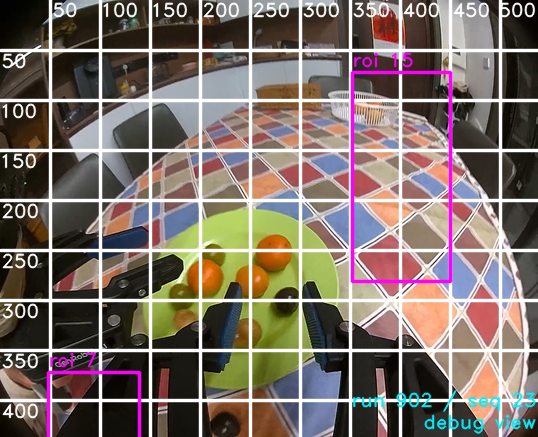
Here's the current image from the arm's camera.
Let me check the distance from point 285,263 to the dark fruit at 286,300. 44 mm.
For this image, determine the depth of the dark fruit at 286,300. 183 mm.
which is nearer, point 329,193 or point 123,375 Point 123,375.
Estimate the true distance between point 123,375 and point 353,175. 401 mm.
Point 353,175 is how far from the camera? 353 mm.
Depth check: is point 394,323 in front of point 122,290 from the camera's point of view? No.
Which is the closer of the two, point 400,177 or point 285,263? Point 285,263.
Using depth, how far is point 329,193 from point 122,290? 306 mm.
